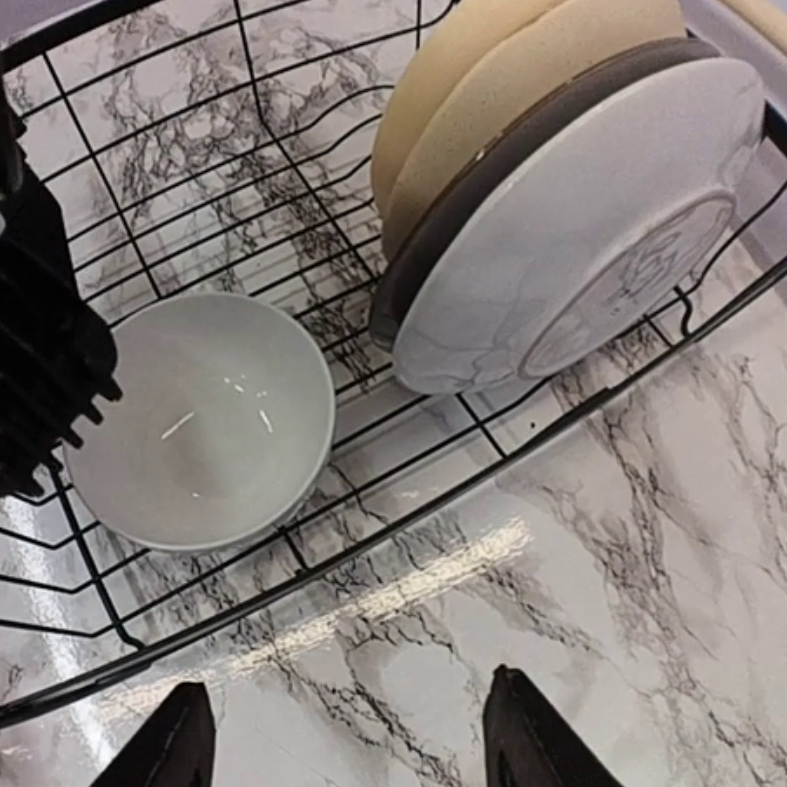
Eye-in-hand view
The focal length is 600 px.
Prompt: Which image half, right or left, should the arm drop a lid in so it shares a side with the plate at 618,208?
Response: right

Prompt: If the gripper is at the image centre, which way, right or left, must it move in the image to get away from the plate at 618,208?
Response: left

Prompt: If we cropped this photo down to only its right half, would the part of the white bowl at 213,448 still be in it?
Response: no

